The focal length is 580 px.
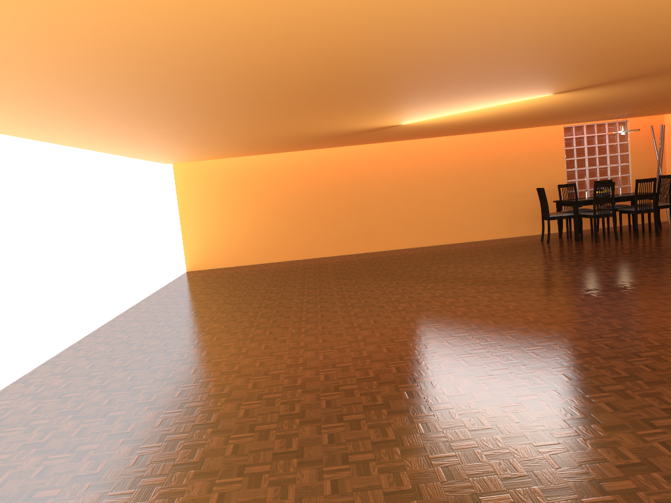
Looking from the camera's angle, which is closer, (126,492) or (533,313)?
(126,492)

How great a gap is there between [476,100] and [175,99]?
2654 millimetres

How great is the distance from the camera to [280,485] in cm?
219

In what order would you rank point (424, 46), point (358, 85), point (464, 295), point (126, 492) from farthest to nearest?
point (464, 295), point (358, 85), point (424, 46), point (126, 492)

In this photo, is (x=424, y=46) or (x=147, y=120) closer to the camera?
(x=424, y=46)

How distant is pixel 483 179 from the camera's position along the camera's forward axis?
9.45 metres

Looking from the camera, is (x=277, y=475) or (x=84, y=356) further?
(x=84, y=356)

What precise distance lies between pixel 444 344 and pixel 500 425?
1321 millimetres

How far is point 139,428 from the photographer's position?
2901 millimetres

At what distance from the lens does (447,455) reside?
7.53 feet

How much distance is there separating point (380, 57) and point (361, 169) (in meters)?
6.45

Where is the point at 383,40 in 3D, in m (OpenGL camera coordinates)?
(0.21, 0.93, -2.58)

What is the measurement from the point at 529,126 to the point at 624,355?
611cm

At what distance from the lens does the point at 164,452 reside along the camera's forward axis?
8.50 ft

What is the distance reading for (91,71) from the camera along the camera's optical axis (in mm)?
2583

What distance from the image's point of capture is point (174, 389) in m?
3.46

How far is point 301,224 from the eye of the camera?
30.9 ft

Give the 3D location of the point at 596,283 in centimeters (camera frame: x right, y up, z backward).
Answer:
(236, -29, -524)

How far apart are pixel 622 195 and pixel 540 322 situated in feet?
16.9

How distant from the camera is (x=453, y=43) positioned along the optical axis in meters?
2.77

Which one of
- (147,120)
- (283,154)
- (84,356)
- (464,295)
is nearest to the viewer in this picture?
(147,120)

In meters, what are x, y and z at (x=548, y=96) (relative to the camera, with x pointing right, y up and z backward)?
(1.92, 1.39, -5.23)

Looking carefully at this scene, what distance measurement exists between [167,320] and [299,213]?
4.16m
